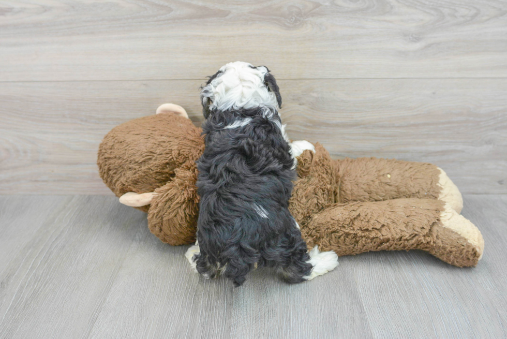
which farther the black and white puppy at 249,182 or the point at 89,163 = the point at 89,163
the plush stuffed animal at 314,200 range from camera = 67.4cm
Euclidean the black and white puppy at 249,182–the point at 99,69 = 36.6cm
the point at 99,69 observed depth = 76.7cm
estimated 3D distance, the point at 306,31 to the plush stuffed animal at 314,200 = 27.9cm
